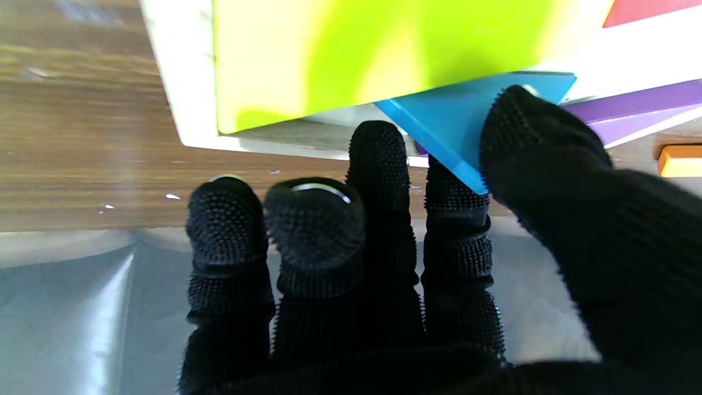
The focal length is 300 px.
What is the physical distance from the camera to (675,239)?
0.044m

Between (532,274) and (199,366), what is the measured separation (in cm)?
47.5

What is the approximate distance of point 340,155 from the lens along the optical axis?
4.42 inches

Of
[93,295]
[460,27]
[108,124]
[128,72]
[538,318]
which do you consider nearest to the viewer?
[460,27]

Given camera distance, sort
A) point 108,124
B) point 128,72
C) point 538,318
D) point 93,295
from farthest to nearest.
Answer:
point 538,318 → point 93,295 → point 108,124 → point 128,72

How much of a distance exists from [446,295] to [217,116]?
0.095 meters

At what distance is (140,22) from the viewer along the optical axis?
61 millimetres

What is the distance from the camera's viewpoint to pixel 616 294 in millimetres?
50

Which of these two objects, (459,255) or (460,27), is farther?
(459,255)

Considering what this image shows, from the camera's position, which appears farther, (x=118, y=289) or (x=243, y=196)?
(x=118, y=289)

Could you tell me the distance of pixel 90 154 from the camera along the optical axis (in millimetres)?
122

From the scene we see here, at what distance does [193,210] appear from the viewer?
83 millimetres

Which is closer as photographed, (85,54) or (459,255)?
(85,54)

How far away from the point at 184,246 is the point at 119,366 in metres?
0.119

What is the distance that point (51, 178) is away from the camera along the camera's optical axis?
143 mm

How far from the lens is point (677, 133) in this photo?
150 millimetres

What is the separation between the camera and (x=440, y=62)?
64 millimetres

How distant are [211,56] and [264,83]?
0.038 ft

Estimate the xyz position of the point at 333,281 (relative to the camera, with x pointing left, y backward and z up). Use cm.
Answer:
(0.6, -8.0, -2.3)

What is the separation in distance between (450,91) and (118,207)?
9.04 inches

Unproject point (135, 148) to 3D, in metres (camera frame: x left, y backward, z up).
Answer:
(0.090, -0.120, 0.019)

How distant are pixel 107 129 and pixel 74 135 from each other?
0.047ft

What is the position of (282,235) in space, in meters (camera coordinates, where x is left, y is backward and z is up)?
(0.019, -0.076, -0.010)
